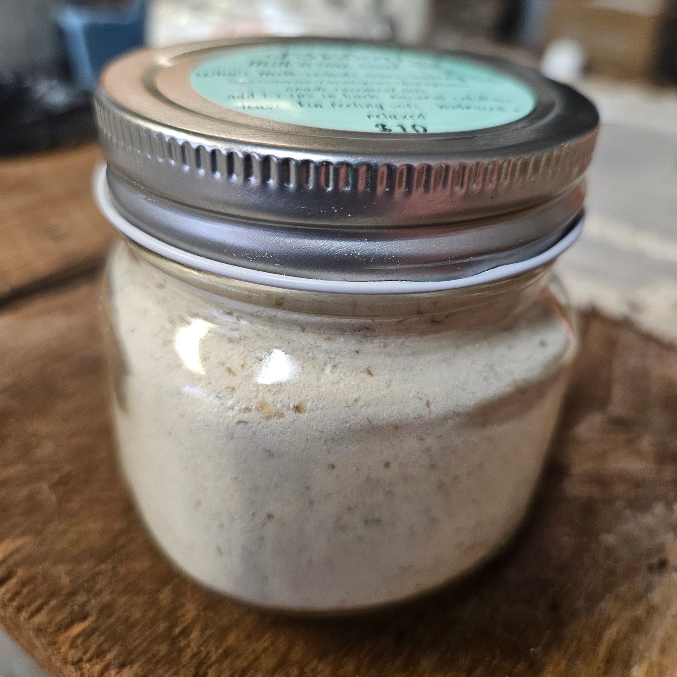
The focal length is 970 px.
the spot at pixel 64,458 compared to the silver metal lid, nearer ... silver metal lid
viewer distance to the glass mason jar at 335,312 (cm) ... 14.3
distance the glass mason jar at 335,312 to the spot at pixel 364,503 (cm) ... 3.1
